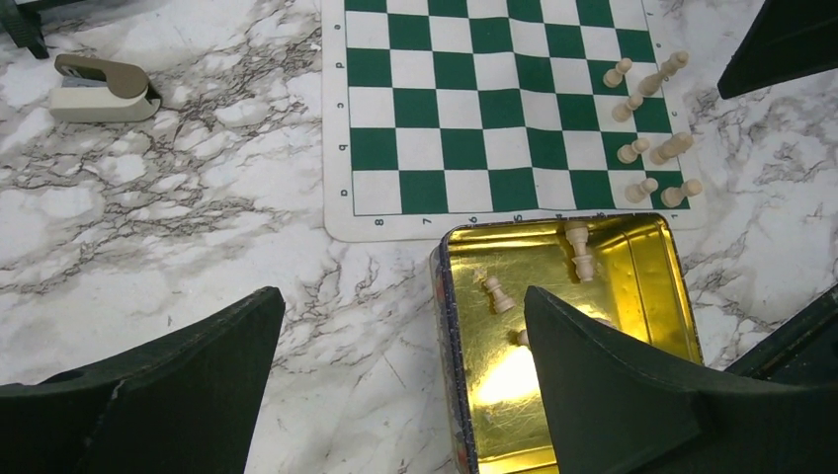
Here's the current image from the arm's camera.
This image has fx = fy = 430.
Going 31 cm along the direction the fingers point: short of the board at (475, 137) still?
nope
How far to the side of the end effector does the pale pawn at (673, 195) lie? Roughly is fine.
right by 23 cm
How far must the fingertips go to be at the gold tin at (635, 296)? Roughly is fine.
27 cm
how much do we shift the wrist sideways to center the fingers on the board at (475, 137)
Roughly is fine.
right by 5 cm
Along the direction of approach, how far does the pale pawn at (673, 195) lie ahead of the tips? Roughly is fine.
18 cm
